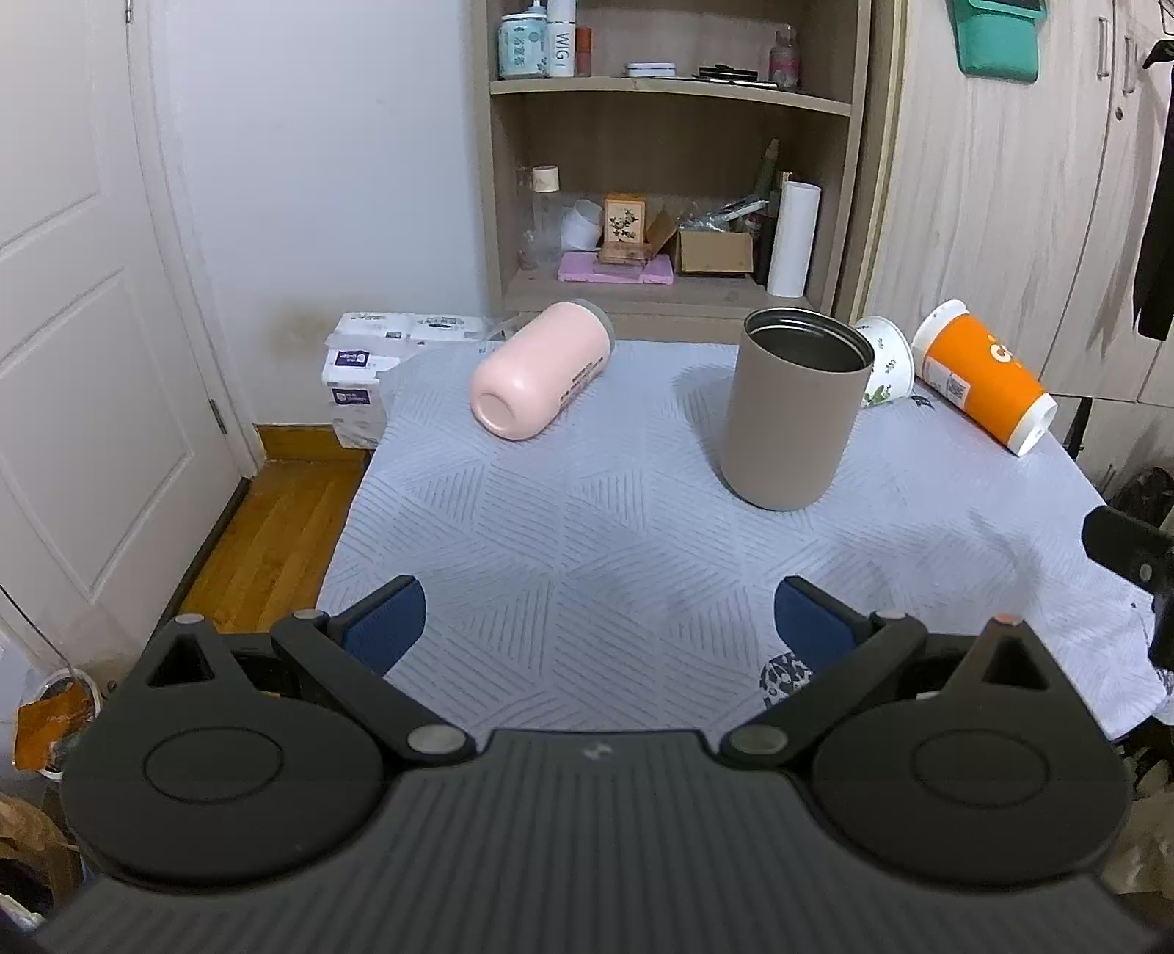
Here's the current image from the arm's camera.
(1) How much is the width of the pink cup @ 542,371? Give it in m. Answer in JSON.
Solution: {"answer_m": 0.059}
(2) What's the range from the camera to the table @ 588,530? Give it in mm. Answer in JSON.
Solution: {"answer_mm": 309}
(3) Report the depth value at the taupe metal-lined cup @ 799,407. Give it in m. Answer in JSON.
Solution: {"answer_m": 0.271}
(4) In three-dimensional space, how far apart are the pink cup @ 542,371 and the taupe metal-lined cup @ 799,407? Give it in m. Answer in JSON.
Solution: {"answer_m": 0.165}
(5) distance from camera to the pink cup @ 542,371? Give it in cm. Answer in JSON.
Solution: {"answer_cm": 35.3}
